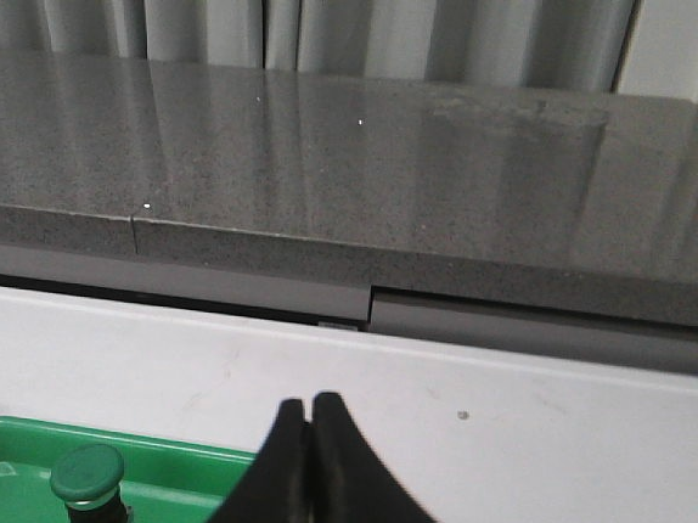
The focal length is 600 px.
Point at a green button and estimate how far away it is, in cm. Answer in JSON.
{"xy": [88, 473], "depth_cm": 32.8}
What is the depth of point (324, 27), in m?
0.958
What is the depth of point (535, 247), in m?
0.525
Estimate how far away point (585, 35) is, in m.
0.934
